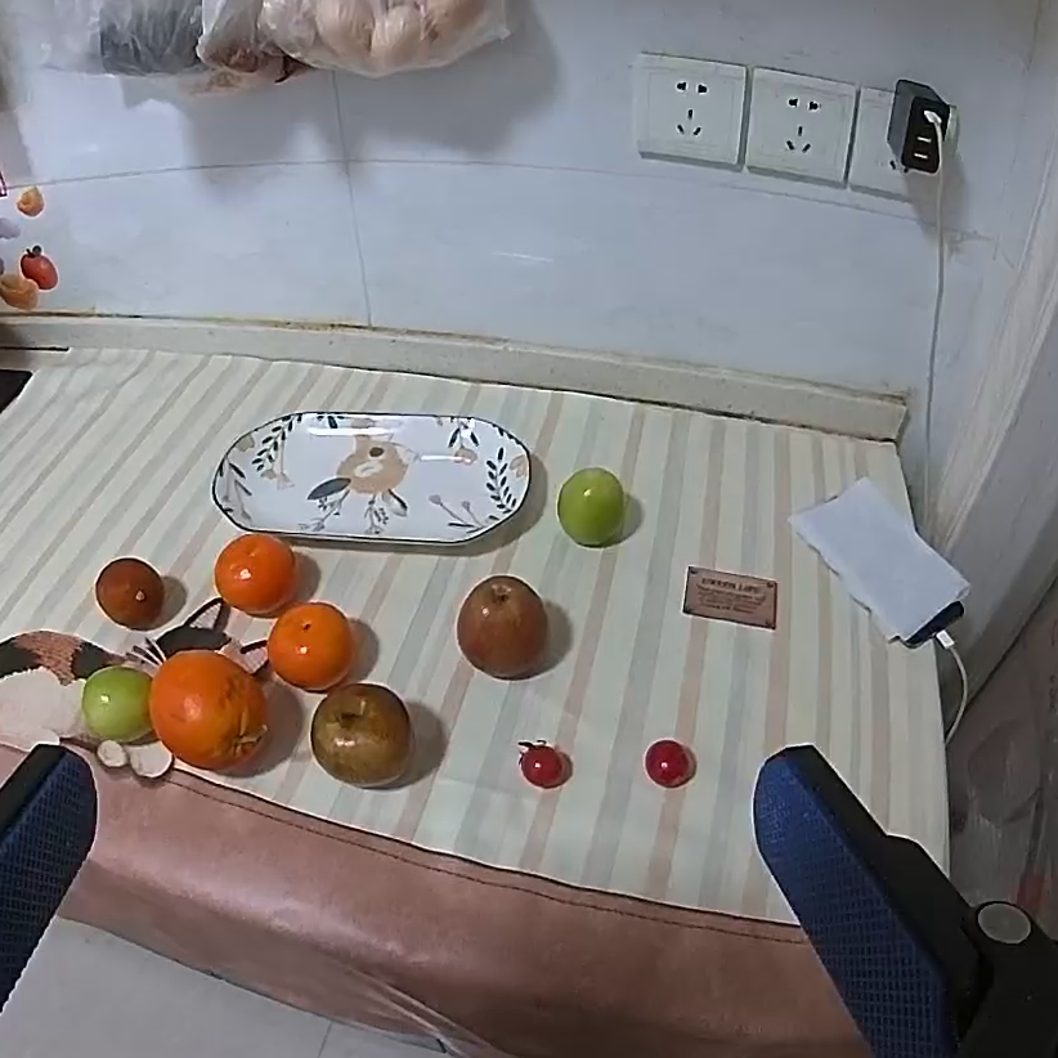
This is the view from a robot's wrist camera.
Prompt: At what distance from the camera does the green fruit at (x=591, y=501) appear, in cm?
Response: 60.4 centimetres.

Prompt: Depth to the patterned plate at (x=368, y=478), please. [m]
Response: 0.703 metres.

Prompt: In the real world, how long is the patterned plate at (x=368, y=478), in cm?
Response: 27.7 centimetres.

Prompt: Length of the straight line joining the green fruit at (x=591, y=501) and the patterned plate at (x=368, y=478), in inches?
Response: 8.1 inches.

